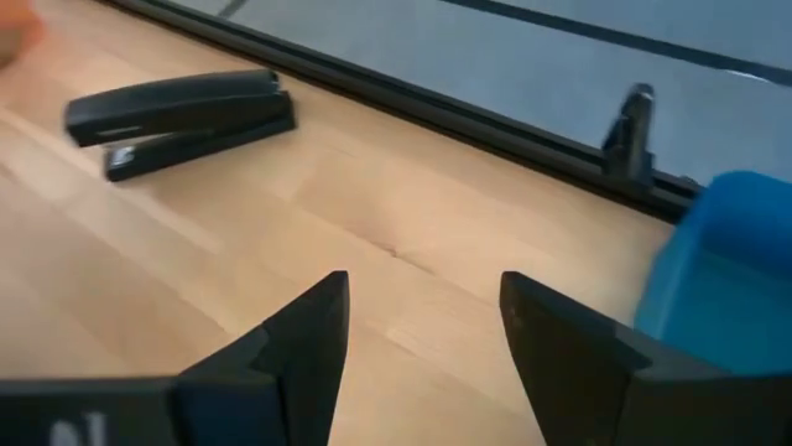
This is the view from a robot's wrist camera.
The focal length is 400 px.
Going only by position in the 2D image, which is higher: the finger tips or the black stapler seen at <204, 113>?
The black stapler seen at <204, 113>.

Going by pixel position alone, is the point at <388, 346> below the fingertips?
Yes.

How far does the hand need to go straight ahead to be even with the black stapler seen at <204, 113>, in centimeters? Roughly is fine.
About 20 cm.

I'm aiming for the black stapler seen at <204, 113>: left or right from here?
Left.

